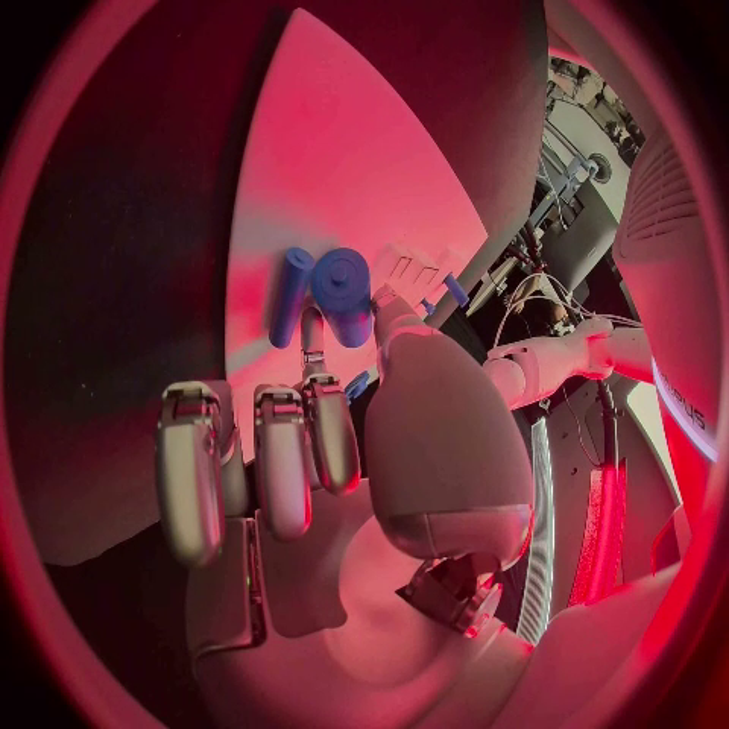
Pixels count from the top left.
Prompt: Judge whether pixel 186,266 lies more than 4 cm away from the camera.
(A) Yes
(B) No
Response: A

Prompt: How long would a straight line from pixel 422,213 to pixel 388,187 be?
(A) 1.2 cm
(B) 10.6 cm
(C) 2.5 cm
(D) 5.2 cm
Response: D

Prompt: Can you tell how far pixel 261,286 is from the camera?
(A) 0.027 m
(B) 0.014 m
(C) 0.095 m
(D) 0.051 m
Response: C

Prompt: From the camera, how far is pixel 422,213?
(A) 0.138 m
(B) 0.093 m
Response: A

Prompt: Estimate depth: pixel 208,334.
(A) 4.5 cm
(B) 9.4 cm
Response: B

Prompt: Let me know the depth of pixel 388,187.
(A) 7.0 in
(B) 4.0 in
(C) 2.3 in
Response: B

